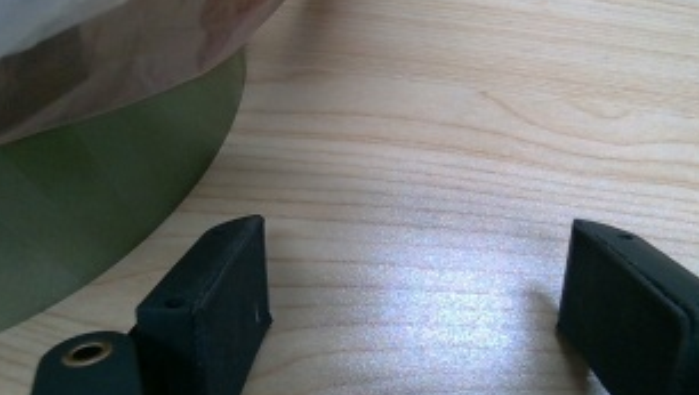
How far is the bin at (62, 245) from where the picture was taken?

4.0 inches

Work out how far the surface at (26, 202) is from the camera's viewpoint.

3.5 inches

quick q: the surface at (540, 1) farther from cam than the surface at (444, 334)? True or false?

True

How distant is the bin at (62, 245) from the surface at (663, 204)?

5.4 inches

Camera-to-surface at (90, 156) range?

3.7 inches

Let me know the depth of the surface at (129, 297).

4.4 inches

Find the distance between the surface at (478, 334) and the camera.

4.1 inches

